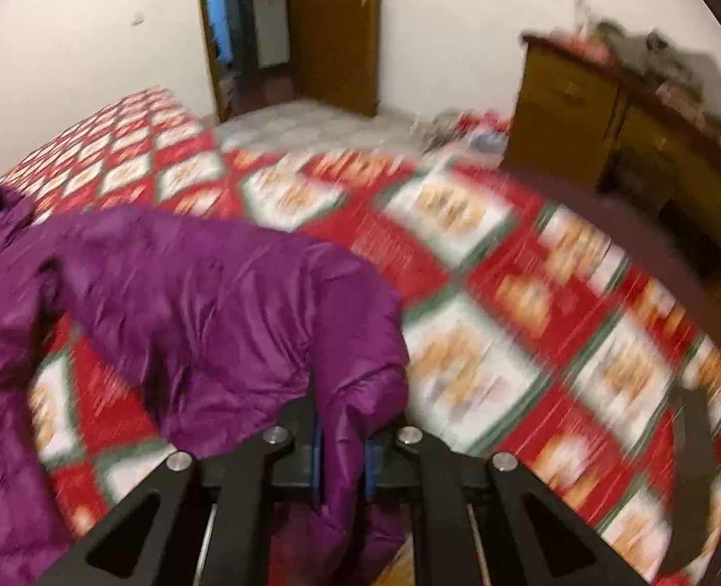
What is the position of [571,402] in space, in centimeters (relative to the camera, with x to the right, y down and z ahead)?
(13.5, 6.8, 15.7)

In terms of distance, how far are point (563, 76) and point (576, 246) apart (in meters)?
0.741

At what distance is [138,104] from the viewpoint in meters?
0.633

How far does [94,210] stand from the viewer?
0.287 meters

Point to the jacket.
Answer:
(169, 295)

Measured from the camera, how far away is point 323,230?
9.00 inches

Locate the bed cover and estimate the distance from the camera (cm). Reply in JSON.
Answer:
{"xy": [526, 305], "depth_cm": 19.7}

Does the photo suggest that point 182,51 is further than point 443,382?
Yes

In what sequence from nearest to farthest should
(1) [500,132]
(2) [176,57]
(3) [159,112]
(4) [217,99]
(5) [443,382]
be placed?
(5) [443,382] → (3) [159,112] → (1) [500,132] → (2) [176,57] → (4) [217,99]

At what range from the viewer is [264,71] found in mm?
3061

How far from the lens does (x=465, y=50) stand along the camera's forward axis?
1.190 metres

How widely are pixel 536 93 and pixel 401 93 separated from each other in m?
1.300

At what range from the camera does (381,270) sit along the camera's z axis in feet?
0.673

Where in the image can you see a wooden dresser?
[628,131]

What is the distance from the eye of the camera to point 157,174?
0.331m

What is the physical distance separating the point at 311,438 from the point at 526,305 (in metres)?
0.178

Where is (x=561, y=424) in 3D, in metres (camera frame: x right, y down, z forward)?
(0.123, 0.078, 0.149)

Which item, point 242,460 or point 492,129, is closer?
point 242,460

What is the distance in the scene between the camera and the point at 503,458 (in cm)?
6.8

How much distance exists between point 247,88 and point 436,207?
11.454ft

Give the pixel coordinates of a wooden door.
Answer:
[332, 24]
